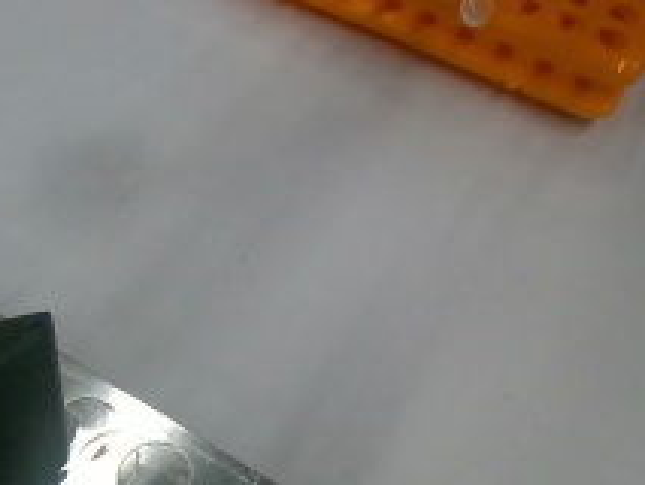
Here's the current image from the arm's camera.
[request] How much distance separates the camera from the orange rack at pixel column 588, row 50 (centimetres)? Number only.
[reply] 31.5
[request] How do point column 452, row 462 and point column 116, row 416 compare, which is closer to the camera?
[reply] point column 116, row 416
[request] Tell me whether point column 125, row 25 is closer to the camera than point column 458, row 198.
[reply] No
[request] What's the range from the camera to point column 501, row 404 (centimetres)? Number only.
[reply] 26.3
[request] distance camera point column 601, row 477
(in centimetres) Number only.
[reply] 25.0
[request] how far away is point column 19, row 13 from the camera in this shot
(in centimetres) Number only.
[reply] 37.4
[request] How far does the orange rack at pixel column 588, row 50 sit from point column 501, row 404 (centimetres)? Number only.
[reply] 17.2
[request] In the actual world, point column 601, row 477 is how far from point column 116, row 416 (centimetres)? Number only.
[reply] 18.6
